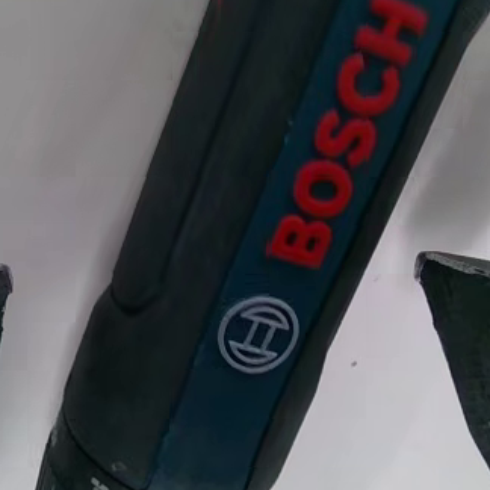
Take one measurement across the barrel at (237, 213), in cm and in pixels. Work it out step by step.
Physical span ≈ 3.5 cm
Opposite edges: (149, 172), (361, 271)
Apparent span = √((361 − 149)² + (271 − 172)²) = 234 px
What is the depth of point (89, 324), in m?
0.098
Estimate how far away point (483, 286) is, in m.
0.082
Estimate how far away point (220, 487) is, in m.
0.090
